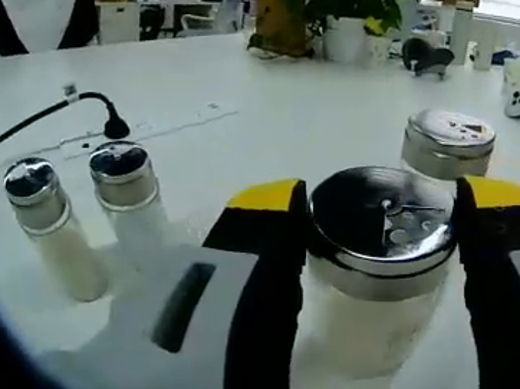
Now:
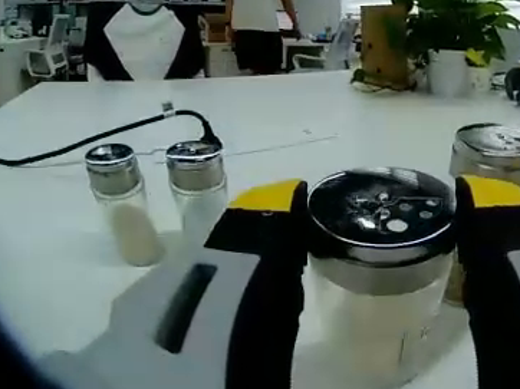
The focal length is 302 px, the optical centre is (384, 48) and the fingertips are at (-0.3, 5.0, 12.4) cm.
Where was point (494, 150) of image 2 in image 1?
[451, 138]
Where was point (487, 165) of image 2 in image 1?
[444, 154]
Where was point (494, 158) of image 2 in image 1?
[452, 147]
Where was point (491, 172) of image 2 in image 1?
[447, 161]
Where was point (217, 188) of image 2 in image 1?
[150, 200]
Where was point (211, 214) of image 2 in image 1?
[150, 227]
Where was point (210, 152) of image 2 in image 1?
[137, 157]
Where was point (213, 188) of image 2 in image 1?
[146, 201]
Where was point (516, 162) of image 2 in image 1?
[472, 152]
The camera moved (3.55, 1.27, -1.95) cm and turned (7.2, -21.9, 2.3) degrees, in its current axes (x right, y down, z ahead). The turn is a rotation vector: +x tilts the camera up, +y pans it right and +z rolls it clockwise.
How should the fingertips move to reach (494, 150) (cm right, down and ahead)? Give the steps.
Same point in image 1: (451, 138)
Lens distortion: large, but it has little effect on this depth
Without the rotation = (451, 138) rotated by (-7.2, 21.9, -2.3) degrees = (605, 198)
Disparity in x = 605 − 494 = 111 px
Pixels from centre = 605 − 384 = 221 px
Depth = (focal length × move right − pixels from centre × move ahead) ÷ disparity = (302 × 3.55 − 221 × (-1.95)) ÷ 111 = (1072.1 − (-430.95)) ÷ 111 = 1503.05 ÷ 111 = 13.5 cm
Right of the camera ≈ 5.4 cm
Down from the camera ≈ 5.0 cm
Offset = (right, down, depth) − fingertips = (5.4, 5.0, 13.5) − (-0.3, 5.0, 12.4) = (5.7, 0.0, 1.1) cm
Between the fingers? no
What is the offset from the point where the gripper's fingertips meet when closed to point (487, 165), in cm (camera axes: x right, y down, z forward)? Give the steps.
Same point in image 1: (444, 154)
Lens distortion: large, but it has little effect on this depth
Without the rotation = (444, 154) rotated by (-7.2, 21.9, -2.3) degrees = (597, 218)
Disparity in x = 597 − 487 = 110 px
Pixels from centre = 597 − 384 = 213 px
Depth = (focal length × move right − pixels from centre × move ahead) ÷ disparity = (302 × 3.55 − 213 × (-1.95)) ÷ 110 = (1072.1 − (-415.35)) ÷ 110 = 1487.45 ÷ 110 = 13.5 cm
Right of the camera ≈ 5.1 cm
Down from the camera ≈ 5.8 cm
Offset = (right, down, depth) − fingertips = (5.1, 5.8, 13.5) − (-0.3, 5.0, 12.4) = (5.4, 0.8, 1.1) cm
Between the fingers? no
